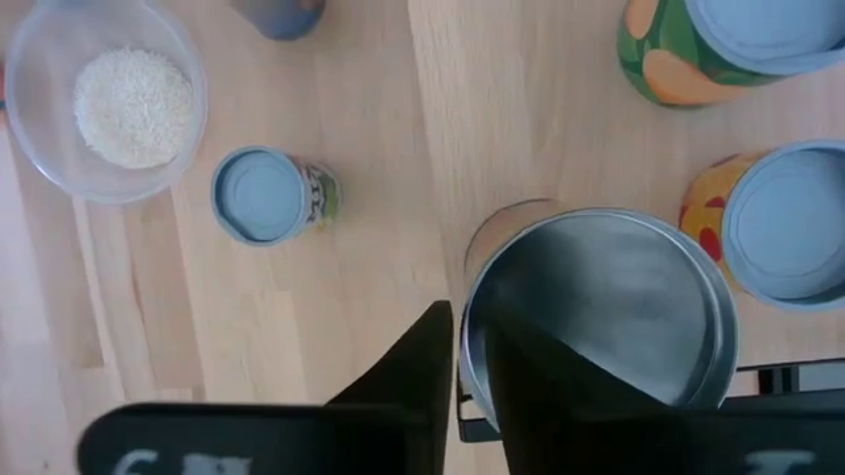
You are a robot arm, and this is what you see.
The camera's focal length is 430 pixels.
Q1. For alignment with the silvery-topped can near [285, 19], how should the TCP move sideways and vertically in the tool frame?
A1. Shift 0.115 m to the left and 0.103 m up.

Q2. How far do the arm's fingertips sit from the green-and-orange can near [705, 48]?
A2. Around 0.120 m, I'd say.

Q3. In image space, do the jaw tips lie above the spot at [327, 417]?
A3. Yes.

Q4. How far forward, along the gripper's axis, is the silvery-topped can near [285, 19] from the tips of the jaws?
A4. 0.253 m along the approach axis.

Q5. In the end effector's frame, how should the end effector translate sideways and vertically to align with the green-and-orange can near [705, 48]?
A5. To line the gripper up with the green-and-orange can near [705, 48] in its own frame, it should move 0.082 m to the right and 0.068 m up.

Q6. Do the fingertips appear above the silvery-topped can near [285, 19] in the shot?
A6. No.

